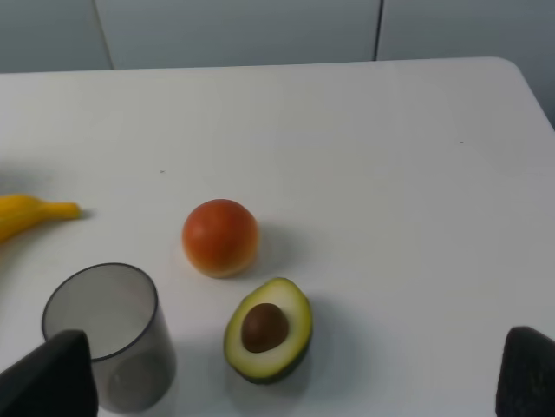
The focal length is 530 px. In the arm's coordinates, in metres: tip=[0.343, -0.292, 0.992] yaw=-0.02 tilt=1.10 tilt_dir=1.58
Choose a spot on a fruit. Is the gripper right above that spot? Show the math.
Fruit: pixel (219, 237)
Spot straight below the gripper: below the image
Error right in the image ≈ -0.051 m
Error up in the image ≈ 0.198 m
Image right, in the arm's axes = (cos(yaw), sin(yaw)) = (cos(-0.02), sin(-0.02)) = (1.000, -0.020)
Image up, in the arm's axes = (-sin(yaw), cos(yaw)) = (0.020, 1.000)
Move = error right * image right + error up * image up = -0.051 * (1.000, -0.020) + 0.198 * (0.020, 1.000) = (-0.047, 0.199) m
Goal = tip + move = (0.343, -0.292) + (-0.047, 0.199) = (0.296, -0.093) m
Distance to move = sqrt((-0.047)^2 + 0.199^2) = 0.204 m
Lined up (within 0.02 m)? 0.204 >= 0.02, so no
